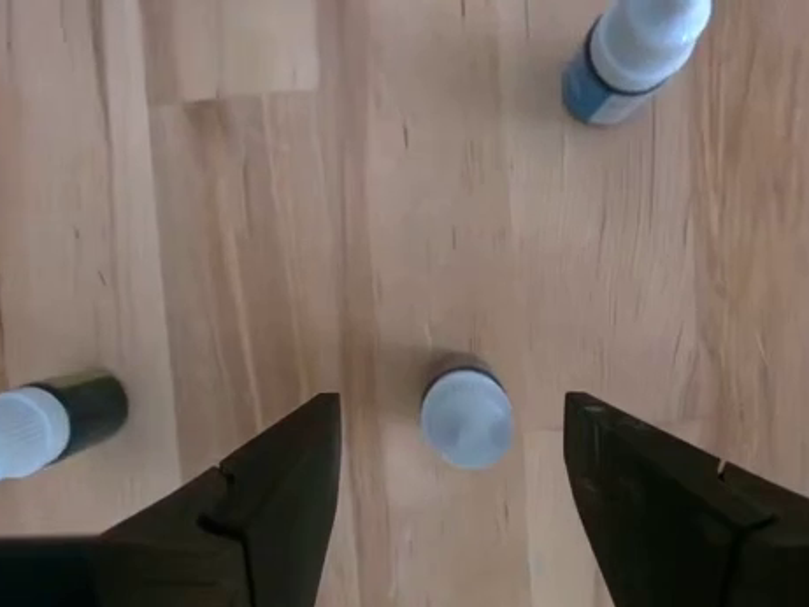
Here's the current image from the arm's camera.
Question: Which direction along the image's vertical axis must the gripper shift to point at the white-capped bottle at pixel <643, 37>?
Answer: Up

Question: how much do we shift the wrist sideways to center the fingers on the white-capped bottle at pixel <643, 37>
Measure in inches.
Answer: 1.2 inches to the right

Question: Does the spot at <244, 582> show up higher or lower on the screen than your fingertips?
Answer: Lower

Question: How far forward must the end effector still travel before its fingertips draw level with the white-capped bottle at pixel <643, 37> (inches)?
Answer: 0.5 inches

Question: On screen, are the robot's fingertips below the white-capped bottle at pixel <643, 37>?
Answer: Yes

